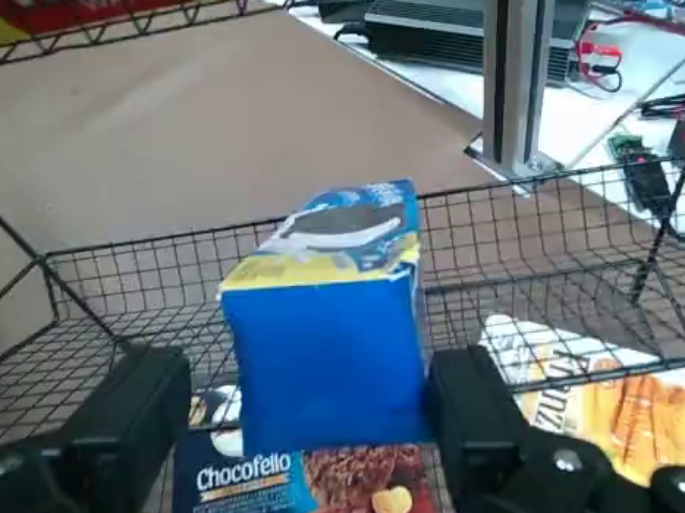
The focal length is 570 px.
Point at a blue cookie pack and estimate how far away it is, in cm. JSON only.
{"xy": [317, 305], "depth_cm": 15.8}
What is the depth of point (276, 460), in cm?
34.9
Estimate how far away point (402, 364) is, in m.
0.16
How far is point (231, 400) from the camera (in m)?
0.38
